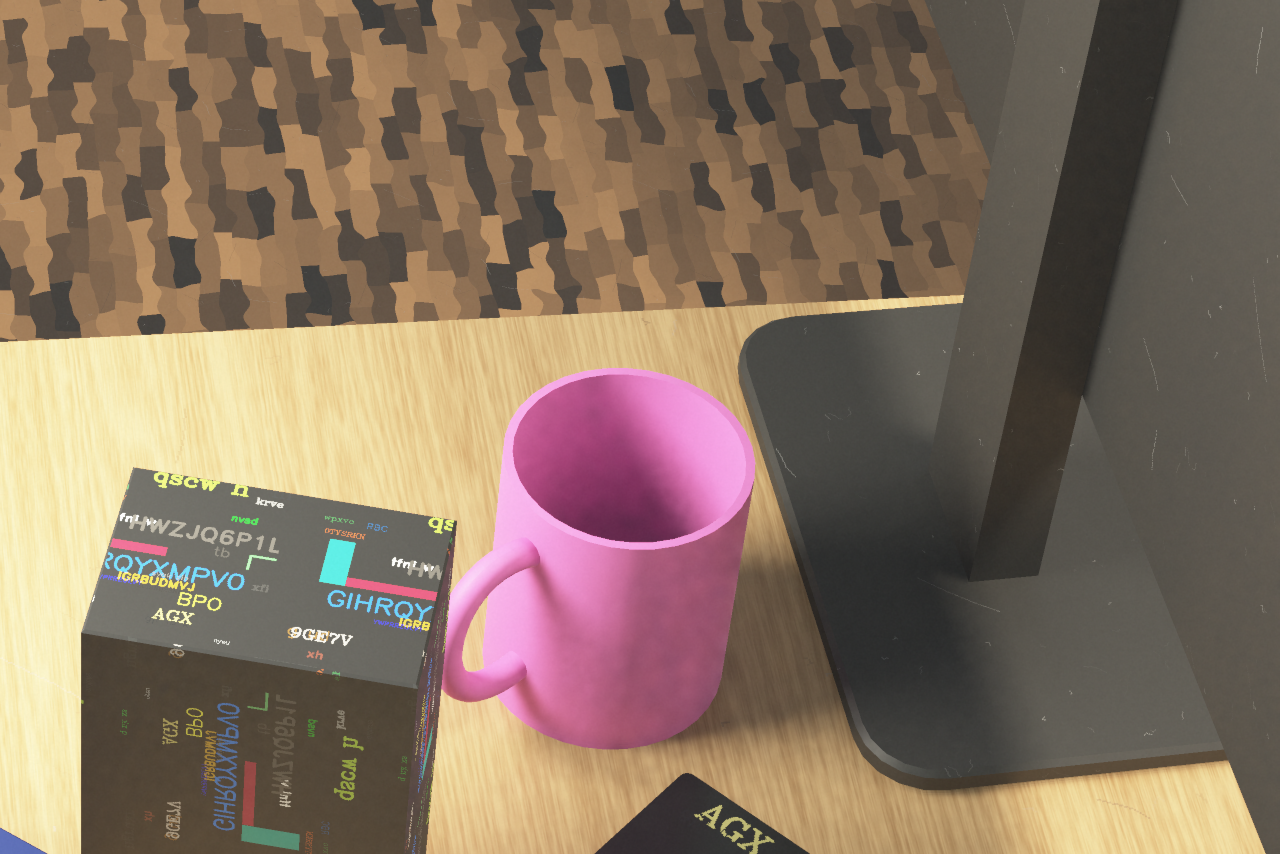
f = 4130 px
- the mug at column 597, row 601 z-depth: 1.3 meters
